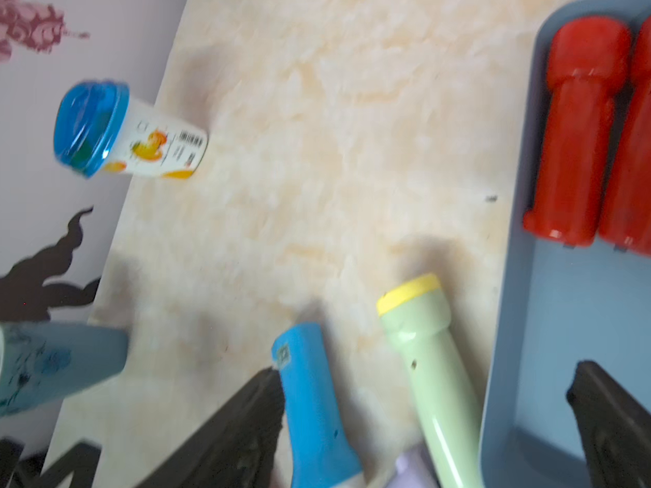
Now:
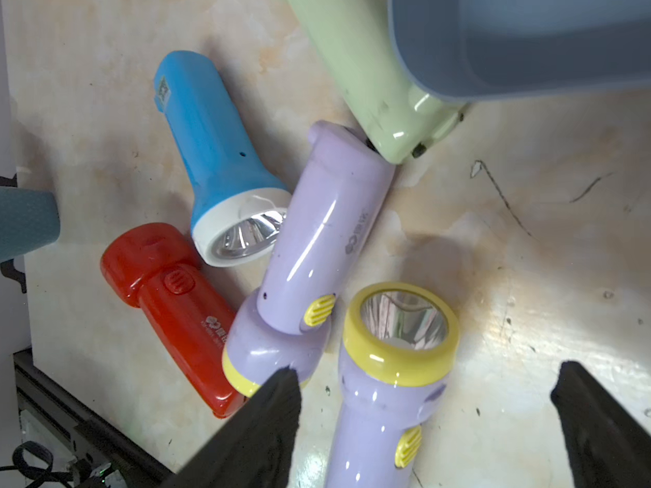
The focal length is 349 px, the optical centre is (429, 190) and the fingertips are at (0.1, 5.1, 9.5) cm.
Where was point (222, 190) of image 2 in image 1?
[323, 479]
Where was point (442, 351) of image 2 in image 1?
out of view
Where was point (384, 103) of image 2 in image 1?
out of view
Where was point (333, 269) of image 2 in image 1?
out of view
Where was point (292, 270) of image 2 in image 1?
out of view
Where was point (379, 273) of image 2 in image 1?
out of view
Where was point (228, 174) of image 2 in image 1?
[327, 462]
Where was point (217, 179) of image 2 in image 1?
[319, 465]
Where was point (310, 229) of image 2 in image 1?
out of view
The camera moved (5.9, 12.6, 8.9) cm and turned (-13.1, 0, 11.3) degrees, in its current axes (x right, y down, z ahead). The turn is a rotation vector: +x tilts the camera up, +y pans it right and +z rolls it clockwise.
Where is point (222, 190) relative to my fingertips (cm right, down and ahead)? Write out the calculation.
Match in image 1: (323, 479)
Lens distortion: small, but non-square pixels can throw off triangulation
Depth by eye ≈ 16.5 cm
Right of the camera = (x − centre x) × depth / focal length = (222 − 429) × 16.5 / 349 = -9.8 cm
Down from the camera = (y − centre y) × depth / focal length = (190 − 190) × 16.5 / 349 = 0.0 cm
Offset = (right, down, depth) − fingertips = (-9.8, 0.0, 16.5) − (0.1, 5.1, 9.5) = (-9.9, -5.1, 7.0) cm
Would the fingertips close on that exact spot? no
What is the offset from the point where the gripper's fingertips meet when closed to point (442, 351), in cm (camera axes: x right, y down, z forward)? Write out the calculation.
Match in image 1: out of view, so can't triangulate
Depth by eye ≈ 12.8 cm
Right of the camera ≈ 0.5 cm
Down from the camera ≈ 5.5 cm
Offset = (right, down, depth) − fingertips = (0.5, 5.5, 12.8) − (0.1, 5.1, 9.5) = (0.4, 0.4, 3.3) cm
Would the fingertips close on that exact spot? no
